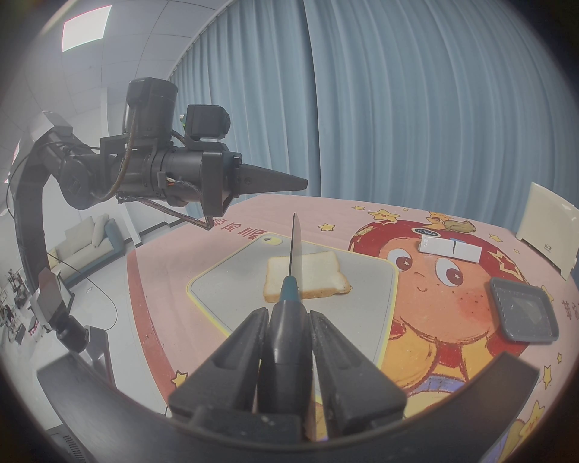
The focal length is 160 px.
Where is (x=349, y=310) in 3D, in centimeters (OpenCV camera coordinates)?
(6.3, 8.4, 14.8)

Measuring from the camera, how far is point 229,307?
168 millimetres

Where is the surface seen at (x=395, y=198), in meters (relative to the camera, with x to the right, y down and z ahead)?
(0.630, -0.193, 0.818)

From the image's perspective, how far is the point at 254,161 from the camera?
1.352 meters

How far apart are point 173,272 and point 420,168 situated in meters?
1.099

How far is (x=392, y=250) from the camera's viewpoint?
235mm

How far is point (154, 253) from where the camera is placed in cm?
30.4

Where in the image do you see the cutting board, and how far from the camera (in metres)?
(223,289), 0.196 metres

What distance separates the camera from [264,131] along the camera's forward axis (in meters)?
1.138

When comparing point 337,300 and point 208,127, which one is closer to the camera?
point 208,127

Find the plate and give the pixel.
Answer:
[524,311]

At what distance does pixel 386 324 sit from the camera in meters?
0.125

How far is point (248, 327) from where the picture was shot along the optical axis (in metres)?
0.067

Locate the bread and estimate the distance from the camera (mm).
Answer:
(316,279), 182 mm

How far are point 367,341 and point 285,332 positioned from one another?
102 millimetres

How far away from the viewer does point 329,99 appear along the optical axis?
762 millimetres

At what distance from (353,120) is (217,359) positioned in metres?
1.045

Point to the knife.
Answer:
[294, 244]

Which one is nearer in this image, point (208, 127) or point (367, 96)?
point (208, 127)

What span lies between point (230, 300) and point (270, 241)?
0.146 m

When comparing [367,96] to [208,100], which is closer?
[367,96]
